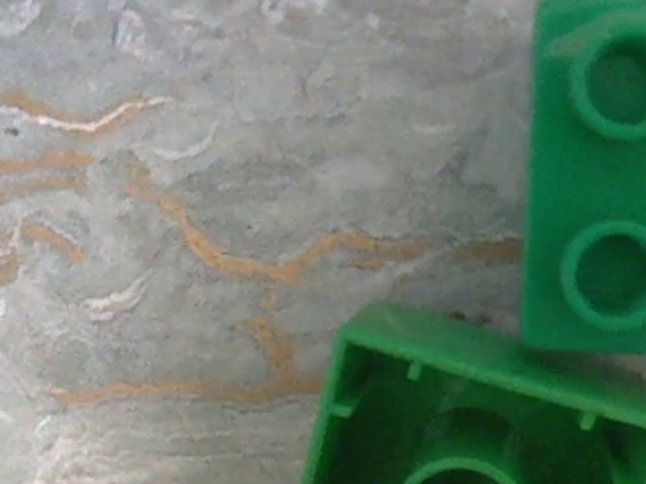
For this image, determine the depth of point (16, 425). Give it in cm. No need to be exact. Just the number.
10
Say the depth of point (579, 346). Give it in cm. No need to be exact. Just the number.
7
What distance separates point (461, 358) from the camera (cm)? No need to be exact. Just the number.
7
